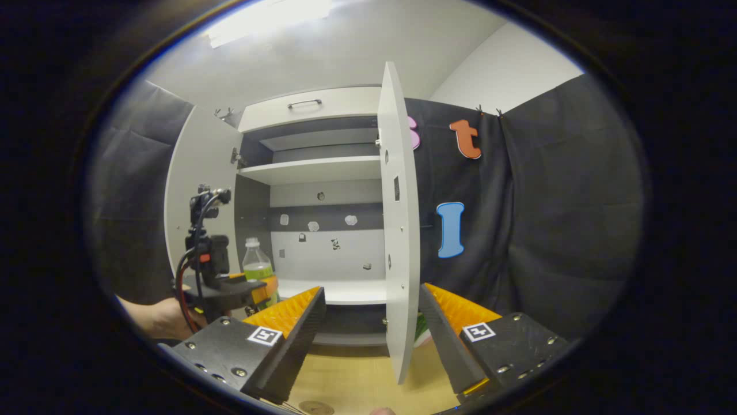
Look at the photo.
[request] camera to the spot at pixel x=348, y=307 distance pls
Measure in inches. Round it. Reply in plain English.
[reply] From where the picture was taken, the spot at pixel x=348, y=307 is about 30 in away.
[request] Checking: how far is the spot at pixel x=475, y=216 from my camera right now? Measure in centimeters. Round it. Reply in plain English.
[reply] In this image, the depth of the spot at pixel x=475, y=216 is roughly 88 cm.
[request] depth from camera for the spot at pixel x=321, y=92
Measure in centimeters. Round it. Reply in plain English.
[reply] The distance from the camera to the spot at pixel x=321, y=92 is 50 cm.
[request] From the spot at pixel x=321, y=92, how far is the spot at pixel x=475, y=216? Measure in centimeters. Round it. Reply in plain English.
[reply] In the real scene, the spot at pixel x=321, y=92 and the spot at pixel x=475, y=216 are separated by 97 cm, point to point.
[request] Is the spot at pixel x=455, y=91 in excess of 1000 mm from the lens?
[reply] Yes
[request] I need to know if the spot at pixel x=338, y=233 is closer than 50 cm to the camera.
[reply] No
